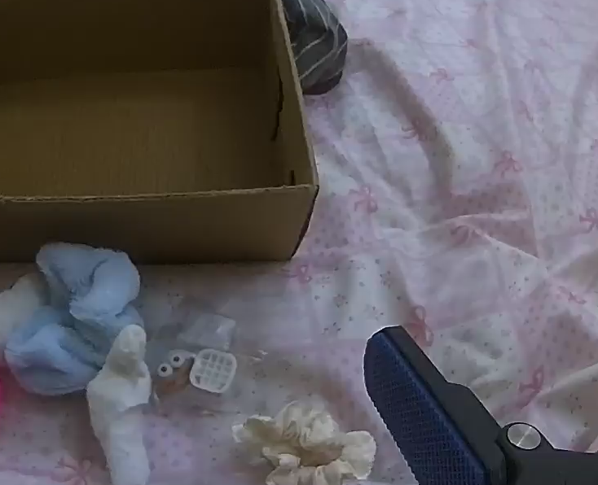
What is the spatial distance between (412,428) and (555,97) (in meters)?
0.46

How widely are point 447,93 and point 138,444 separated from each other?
0.38 m

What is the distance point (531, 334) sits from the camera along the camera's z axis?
0.28 m

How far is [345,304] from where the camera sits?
29.4 centimetres

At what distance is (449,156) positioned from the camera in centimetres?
38.9

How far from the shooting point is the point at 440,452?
0.271 feet

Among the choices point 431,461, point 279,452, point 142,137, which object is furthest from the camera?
point 142,137

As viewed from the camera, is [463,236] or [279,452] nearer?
[279,452]

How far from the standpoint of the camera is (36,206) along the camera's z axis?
0.23m

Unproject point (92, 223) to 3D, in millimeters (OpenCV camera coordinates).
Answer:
(-110, -9, 254)

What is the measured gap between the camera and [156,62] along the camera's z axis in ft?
1.28

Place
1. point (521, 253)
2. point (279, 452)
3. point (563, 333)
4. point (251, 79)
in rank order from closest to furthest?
point (279, 452), point (563, 333), point (521, 253), point (251, 79)

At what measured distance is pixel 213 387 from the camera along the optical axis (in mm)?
250

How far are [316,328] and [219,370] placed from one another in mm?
60

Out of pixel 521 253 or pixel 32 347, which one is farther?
pixel 521 253

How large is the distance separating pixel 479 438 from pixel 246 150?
0.32 metres

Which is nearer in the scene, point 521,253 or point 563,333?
point 563,333

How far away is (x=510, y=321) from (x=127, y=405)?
0.22 meters

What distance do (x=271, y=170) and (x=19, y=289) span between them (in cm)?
19.8

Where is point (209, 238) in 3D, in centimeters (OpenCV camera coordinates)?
(-5.2, -0.2, 28.8)

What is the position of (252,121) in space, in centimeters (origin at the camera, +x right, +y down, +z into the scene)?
(-3.5, -9.5, 38.7)

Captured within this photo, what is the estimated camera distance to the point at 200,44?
37.7 cm

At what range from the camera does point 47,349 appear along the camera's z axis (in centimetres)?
22.4
